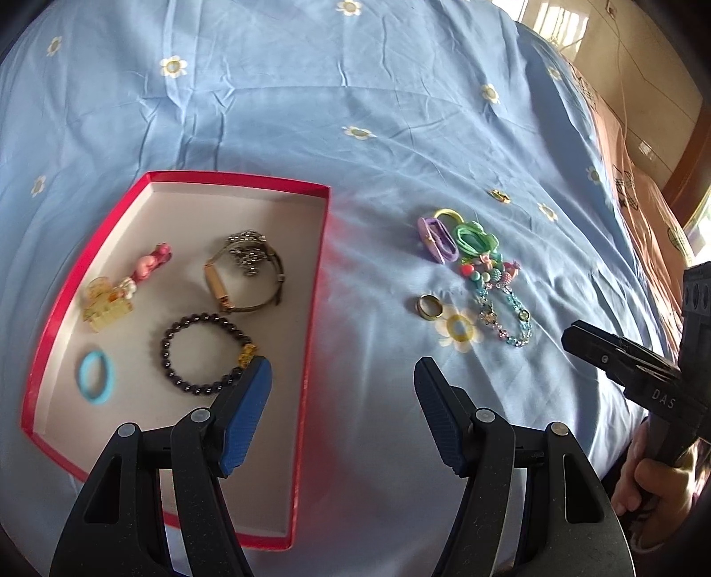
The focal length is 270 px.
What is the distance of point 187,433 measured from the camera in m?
0.062

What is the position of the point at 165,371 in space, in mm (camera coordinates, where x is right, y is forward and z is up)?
(-121, 153, -54)

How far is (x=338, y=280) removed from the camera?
218 mm

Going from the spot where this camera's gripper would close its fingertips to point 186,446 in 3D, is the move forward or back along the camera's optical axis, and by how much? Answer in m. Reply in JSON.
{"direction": "back", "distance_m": 0.073}

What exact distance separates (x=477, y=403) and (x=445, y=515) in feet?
0.271

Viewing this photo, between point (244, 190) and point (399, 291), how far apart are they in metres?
0.182

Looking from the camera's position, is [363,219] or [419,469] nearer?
[419,469]

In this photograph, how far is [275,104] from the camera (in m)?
0.346

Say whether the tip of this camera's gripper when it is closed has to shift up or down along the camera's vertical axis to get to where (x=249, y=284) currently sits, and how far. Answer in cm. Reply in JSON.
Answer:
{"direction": "up", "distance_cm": 4.0}

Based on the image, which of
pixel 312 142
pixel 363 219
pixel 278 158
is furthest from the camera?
pixel 312 142

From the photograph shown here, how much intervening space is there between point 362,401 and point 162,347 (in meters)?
0.143

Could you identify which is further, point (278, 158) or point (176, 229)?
point (278, 158)

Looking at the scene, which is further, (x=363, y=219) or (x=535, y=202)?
(x=535, y=202)

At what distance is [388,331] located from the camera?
198 millimetres

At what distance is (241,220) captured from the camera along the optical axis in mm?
240

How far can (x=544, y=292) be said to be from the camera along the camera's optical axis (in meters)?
0.245

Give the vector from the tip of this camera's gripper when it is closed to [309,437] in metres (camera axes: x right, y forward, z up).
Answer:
(-0.020, 0.015, -0.052)

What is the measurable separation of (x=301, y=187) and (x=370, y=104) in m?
0.252

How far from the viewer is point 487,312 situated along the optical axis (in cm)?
22.1

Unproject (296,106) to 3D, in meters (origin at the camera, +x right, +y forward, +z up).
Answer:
(-0.072, 0.353, 0.289)

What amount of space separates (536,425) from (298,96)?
1.679 ft

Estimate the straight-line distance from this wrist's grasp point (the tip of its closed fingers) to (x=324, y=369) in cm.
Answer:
4.7

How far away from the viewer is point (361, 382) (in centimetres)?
17.1

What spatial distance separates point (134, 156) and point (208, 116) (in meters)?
0.130

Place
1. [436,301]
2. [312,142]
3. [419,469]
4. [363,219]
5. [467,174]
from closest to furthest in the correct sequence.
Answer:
[419,469]
[436,301]
[363,219]
[312,142]
[467,174]

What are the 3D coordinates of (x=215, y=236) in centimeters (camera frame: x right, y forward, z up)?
(-11.5, 22.5, 5.0)

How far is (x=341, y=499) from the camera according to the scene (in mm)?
125
